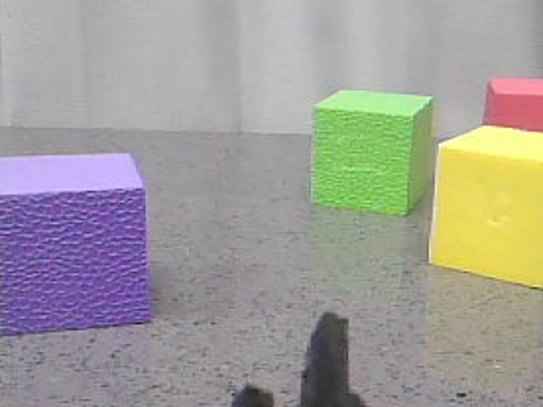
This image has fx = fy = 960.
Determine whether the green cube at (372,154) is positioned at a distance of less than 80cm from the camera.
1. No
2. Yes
2
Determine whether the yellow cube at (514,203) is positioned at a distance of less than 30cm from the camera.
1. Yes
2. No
2
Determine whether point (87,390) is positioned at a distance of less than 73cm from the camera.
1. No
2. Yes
2
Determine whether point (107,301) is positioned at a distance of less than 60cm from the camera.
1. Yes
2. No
1
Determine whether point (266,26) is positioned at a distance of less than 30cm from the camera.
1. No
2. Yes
1
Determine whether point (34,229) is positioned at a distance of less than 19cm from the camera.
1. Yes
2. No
2
